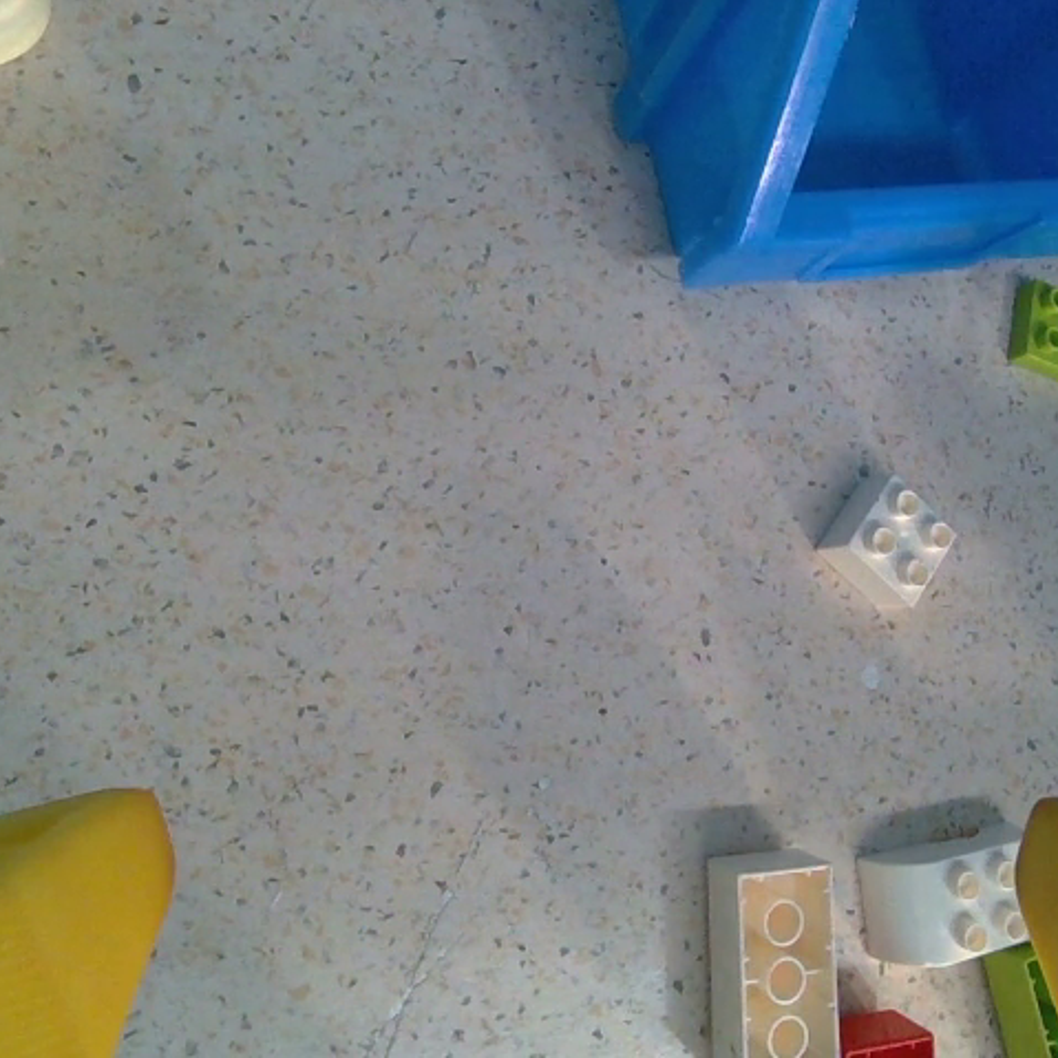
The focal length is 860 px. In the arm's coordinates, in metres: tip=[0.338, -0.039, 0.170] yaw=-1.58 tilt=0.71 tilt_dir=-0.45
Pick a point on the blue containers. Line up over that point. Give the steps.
Blue containers: pixel (866, 133)
Where the gripper would land: (399, 733)
Error right in the picture ≈ 0.160 m
Error up in the picture ≈ 0.212 m
Picture right, in the arm's axes = (cos(yaw), sin(yaw)) = (cos(-1.58), sin(-1.58)) = (-0.009, -1.000)
Picture up, in the arm's axes = (-sin(yaw), cos(yaw)) = (1.000, -0.009)
Move = error right × picture right + error up × picture up = 0.160 × (-0.009, -1.000) + 0.212 × (1.000, -0.009) = (0.211, -0.162) m
New position = tip + move = (0.338, -0.039) + (0.211, -0.162) = (0.549, -0.201) m
Distance to move = √(0.211² + (-0.162)²) = 0.266 m
Already lined up (within 0.02 m)? 0.266 ≥ 0.02, so no
